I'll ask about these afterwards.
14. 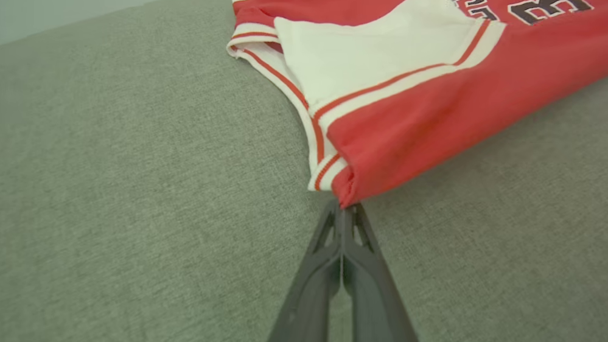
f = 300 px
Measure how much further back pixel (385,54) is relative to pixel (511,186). approx. 0.027 m
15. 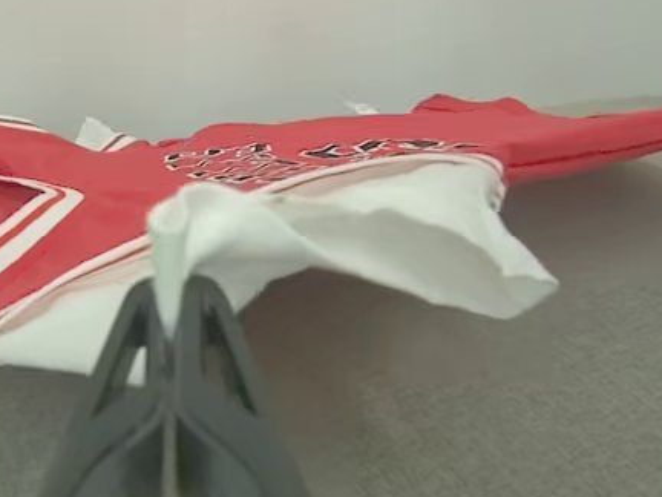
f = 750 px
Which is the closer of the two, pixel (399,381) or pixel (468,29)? pixel (399,381)
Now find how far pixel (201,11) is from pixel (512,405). approx. 0.438 m
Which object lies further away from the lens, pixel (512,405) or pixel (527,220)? pixel (527,220)
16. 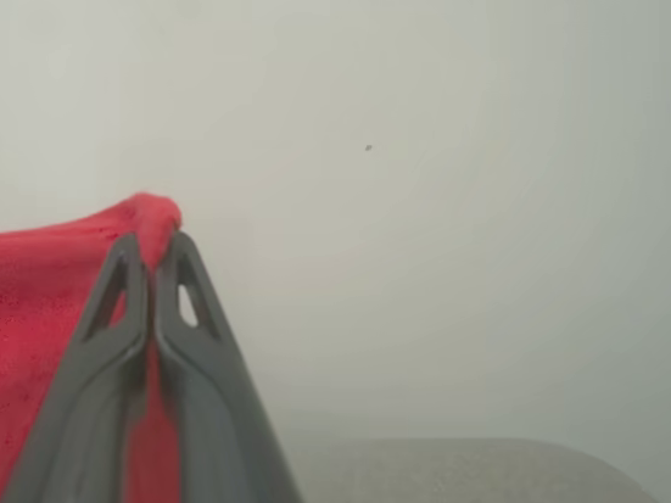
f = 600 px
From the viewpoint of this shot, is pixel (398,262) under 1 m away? yes
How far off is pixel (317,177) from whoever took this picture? approx. 0.508 m
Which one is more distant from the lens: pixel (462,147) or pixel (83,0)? pixel (462,147)
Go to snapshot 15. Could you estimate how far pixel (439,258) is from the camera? approx. 0.189 m
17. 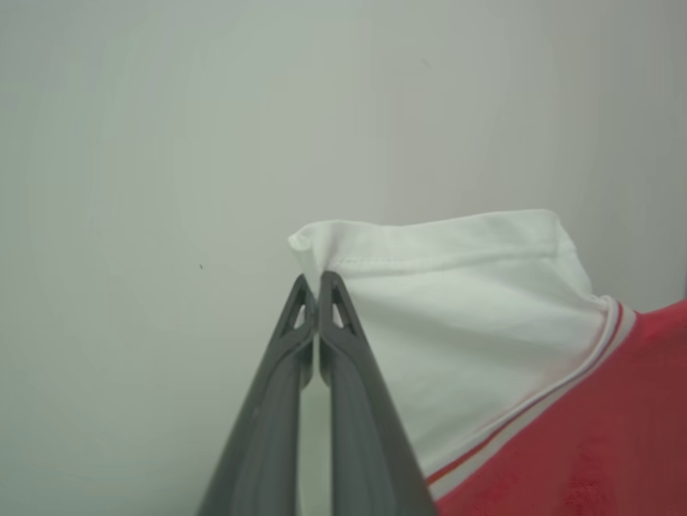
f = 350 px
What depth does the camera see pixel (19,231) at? approx. 0.408 m
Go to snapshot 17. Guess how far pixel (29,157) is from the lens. approx. 0.387 m
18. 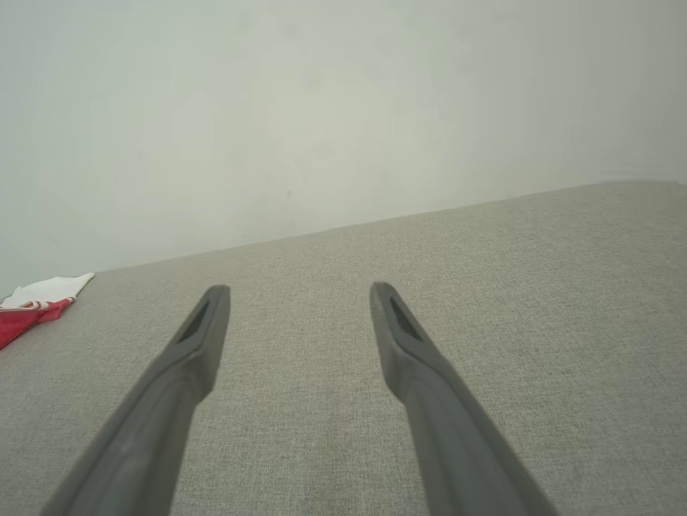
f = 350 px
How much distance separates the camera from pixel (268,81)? approx. 0.576 m
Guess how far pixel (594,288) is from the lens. approx. 0.278 m
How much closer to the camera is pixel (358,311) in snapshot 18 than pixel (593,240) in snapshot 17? 0.595 m
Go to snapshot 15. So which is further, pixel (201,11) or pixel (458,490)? pixel (201,11)
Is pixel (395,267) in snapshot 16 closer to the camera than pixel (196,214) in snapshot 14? no
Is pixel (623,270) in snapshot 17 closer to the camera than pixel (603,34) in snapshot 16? no
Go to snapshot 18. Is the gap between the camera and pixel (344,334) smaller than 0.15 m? no
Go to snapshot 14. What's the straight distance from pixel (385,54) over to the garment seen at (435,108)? approx. 0.057 m
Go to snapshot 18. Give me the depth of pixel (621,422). approx. 0.191 m
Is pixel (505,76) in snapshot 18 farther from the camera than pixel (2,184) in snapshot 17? yes
